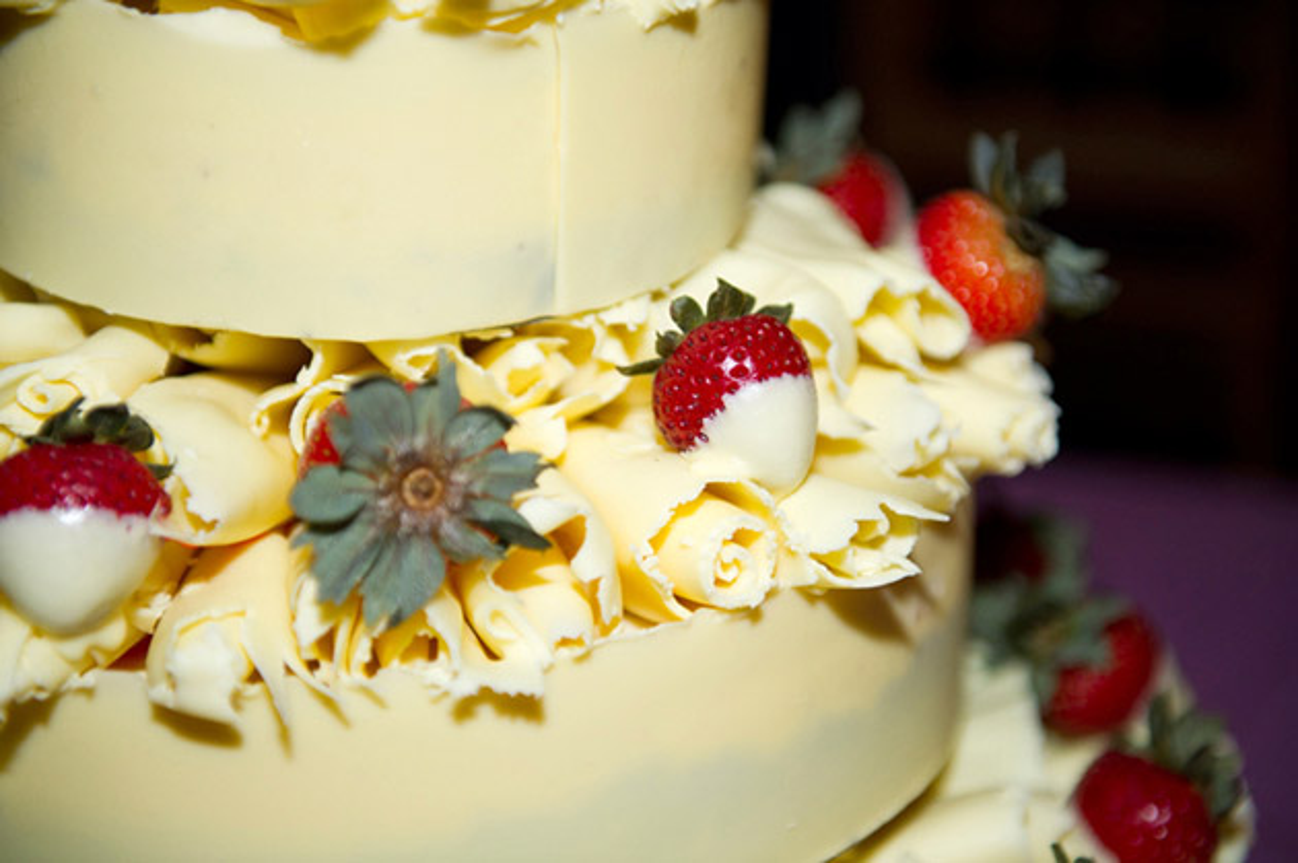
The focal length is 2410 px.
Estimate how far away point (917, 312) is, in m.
0.501
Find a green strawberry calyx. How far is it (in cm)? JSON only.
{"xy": [1027, 227], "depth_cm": 53.7}
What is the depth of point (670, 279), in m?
0.476
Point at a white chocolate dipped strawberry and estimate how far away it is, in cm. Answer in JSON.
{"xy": [736, 390], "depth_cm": 44.5}
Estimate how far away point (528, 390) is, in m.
0.462
